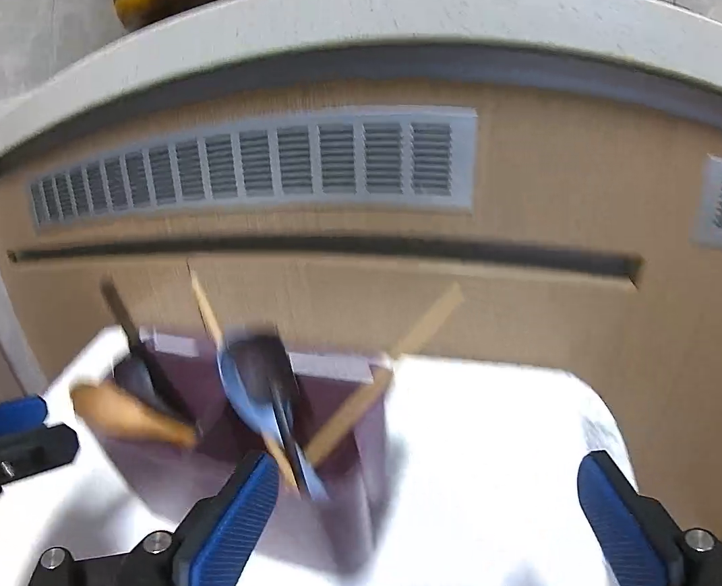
Is the surface at (537, 250) set back farther from the camera than the surface at (70, 363)?
=> No
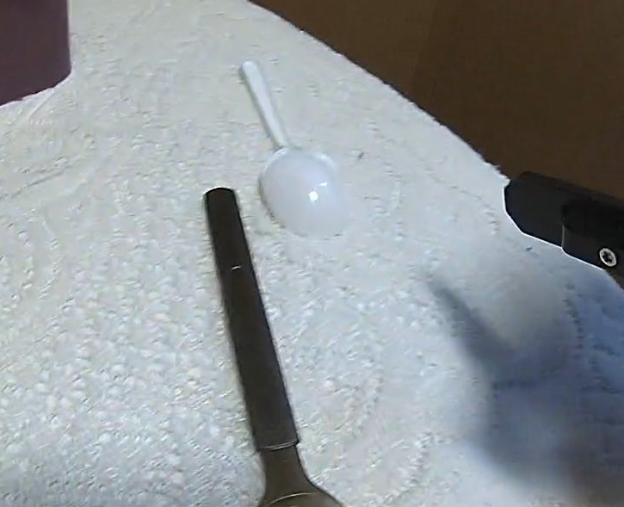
Is the surface at (435, 9) set back farther from the camera than the surface at (320, 253)?
=> Yes
